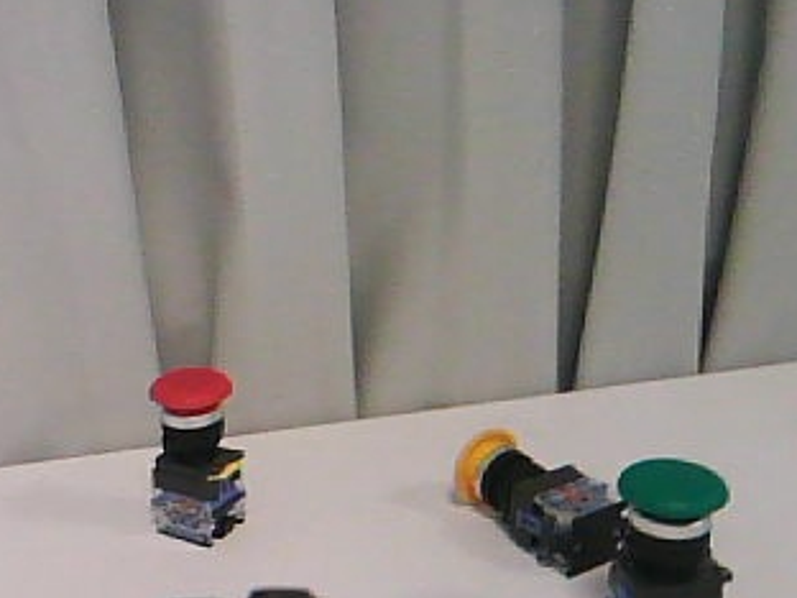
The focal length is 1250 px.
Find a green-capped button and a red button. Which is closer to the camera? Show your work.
Green-capped button: at (667, 489), depth ≈ 44.9 cm
Red button: at (185, 392), depth ≈ 56.1 cm
Depths: 44.9 < 56.1
Answer: green-capped button
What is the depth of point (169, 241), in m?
0.655
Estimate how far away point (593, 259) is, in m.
0.690
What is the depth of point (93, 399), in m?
0.669
